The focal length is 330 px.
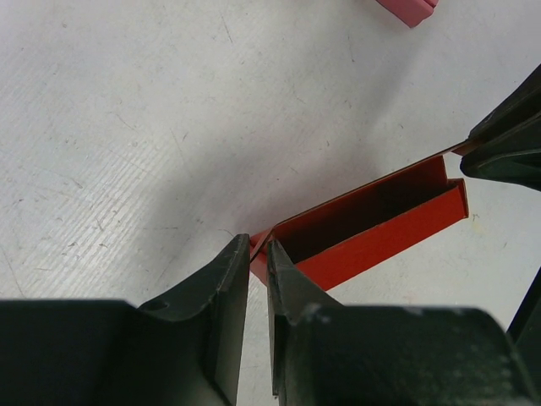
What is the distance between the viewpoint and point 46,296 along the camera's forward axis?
0.682ft

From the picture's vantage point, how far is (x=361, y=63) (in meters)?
0.268

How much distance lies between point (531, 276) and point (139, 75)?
15.99 inches

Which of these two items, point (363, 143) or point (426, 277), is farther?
point (426, 277)

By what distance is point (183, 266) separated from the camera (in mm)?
232

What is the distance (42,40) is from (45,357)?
0.783 feet

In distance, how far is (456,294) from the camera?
1.009 ft

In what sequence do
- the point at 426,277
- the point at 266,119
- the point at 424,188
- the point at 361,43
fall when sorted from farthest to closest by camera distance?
the point at 426,277 → the point at 361,43 → the point at 266,119 → the point at 424,188

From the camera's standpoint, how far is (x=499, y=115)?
0.568 feet

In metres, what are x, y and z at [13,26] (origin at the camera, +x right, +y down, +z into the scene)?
(-0.153, -0.108, 0.197)

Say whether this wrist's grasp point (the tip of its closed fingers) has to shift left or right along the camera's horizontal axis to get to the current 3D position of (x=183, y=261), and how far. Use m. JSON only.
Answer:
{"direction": "left", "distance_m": 0.055}

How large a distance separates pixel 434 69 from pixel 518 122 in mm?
148

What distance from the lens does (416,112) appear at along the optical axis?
0.286 metres

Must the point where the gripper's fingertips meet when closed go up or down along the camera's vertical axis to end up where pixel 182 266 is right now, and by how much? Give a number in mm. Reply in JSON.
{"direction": "down", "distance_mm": 25}

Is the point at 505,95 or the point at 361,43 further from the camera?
the point at 505,95

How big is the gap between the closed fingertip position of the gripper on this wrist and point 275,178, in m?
0.108

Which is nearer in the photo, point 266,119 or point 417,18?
point 266,119

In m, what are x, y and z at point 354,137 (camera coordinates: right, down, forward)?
(0.069, -0.056, 0.269)

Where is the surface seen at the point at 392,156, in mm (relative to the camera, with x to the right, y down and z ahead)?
(105, -42, 280)

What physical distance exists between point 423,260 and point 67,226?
0.920 ft

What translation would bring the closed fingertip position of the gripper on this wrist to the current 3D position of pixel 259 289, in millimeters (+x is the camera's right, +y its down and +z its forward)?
(-2, 45, 100)

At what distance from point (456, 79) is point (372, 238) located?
0.214 metres

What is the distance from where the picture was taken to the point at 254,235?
0.765 feet

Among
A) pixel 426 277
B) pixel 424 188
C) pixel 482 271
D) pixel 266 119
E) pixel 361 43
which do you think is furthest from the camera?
pixel 482 271

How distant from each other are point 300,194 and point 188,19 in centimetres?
14.7

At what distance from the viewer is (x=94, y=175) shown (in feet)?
0.700

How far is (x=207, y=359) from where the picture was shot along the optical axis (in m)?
0.065
